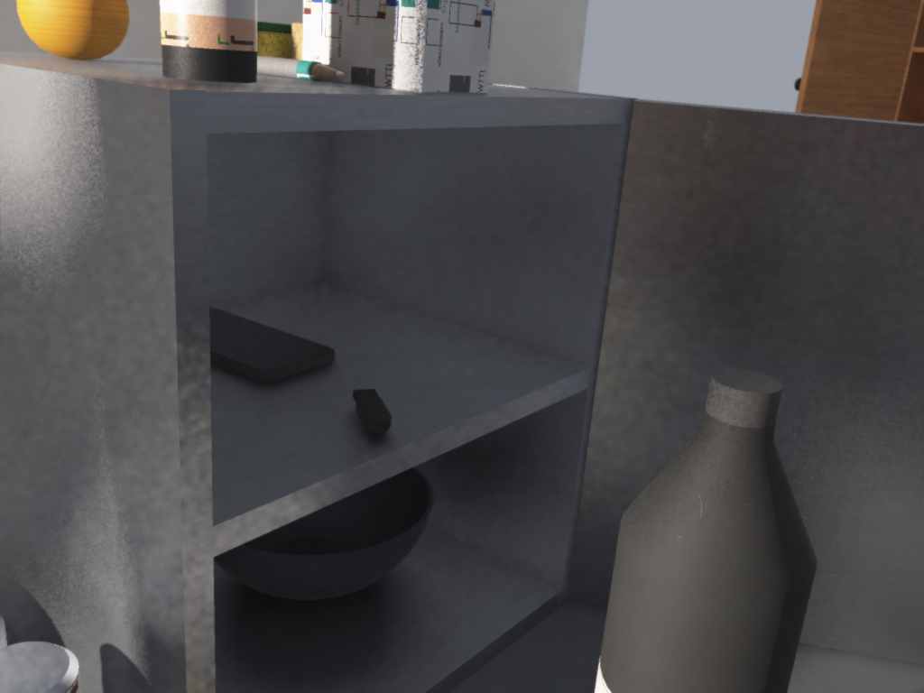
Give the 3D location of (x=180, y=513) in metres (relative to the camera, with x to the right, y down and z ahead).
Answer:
(-0.128, 0.076, 0.400)

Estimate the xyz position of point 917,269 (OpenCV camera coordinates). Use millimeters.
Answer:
(317, -54, 613)

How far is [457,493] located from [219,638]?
0.241 metres

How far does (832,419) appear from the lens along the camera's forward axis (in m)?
0.656

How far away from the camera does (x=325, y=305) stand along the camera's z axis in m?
0.777

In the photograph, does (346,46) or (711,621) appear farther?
(346,46)

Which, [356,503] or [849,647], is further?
[356,503]

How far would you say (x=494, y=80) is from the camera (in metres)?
5.344

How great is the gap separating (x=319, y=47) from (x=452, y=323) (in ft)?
0.973

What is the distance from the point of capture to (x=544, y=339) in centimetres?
69.6

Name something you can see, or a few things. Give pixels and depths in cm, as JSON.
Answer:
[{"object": "bottle", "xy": [712, 559], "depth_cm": 37.0}, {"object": "phone", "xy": [262, 348], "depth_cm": 63.4}]

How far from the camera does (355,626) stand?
671mm

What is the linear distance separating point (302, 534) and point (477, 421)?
0.282 meters

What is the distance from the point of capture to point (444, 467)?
0.795m

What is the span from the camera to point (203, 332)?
1.258 ft

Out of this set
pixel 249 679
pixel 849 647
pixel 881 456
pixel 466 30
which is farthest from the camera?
pixel 849 647

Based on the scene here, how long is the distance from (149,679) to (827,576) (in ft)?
1.671

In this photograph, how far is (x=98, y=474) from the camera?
44.4 centimetres
